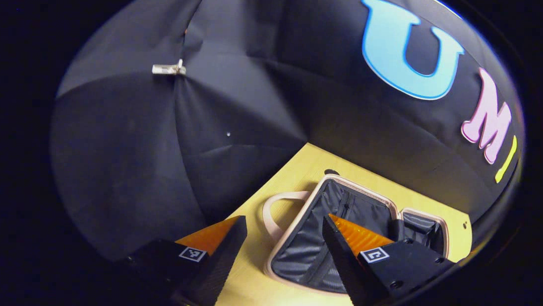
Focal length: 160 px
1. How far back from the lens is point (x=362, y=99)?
Approx. 36.8 cm
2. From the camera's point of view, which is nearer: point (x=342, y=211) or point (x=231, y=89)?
Point (x=342, y=211)
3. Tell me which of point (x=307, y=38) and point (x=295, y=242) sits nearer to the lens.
Point (x=295, y=242)
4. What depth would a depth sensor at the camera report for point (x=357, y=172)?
Approx. 52.6 cm
